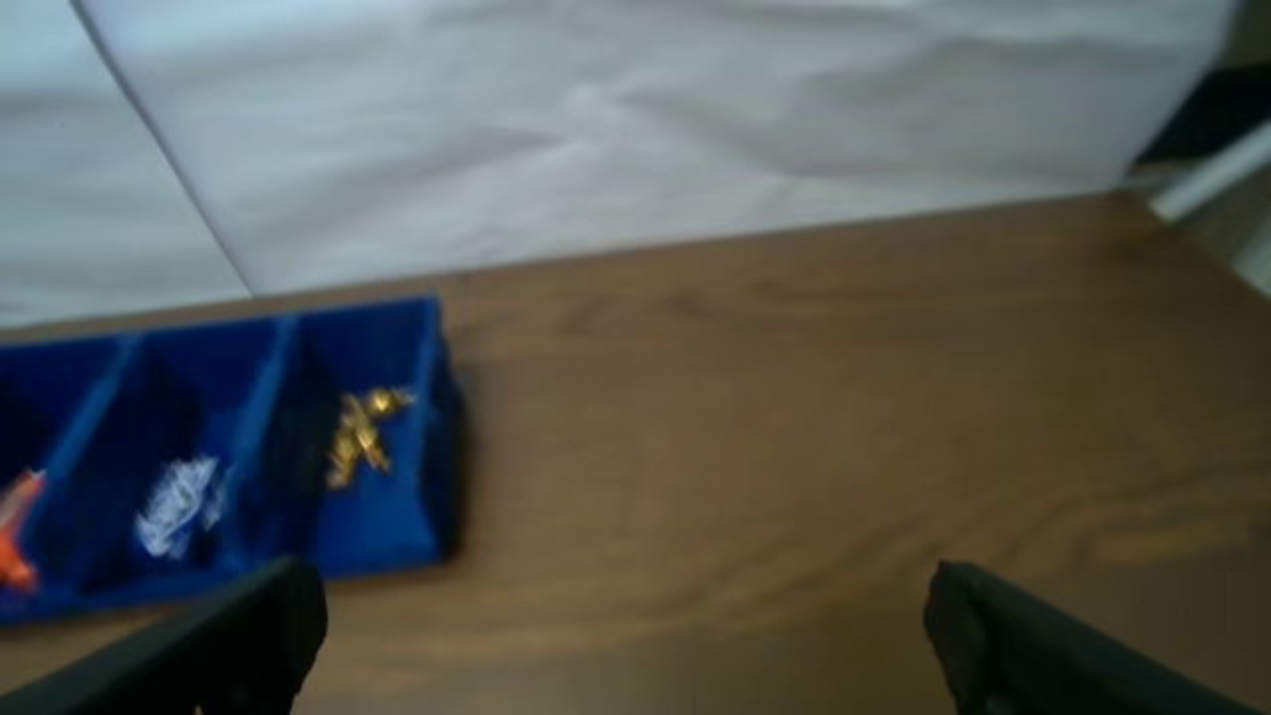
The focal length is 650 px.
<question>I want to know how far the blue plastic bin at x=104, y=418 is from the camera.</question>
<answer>Around 37.1 cm.</answer>
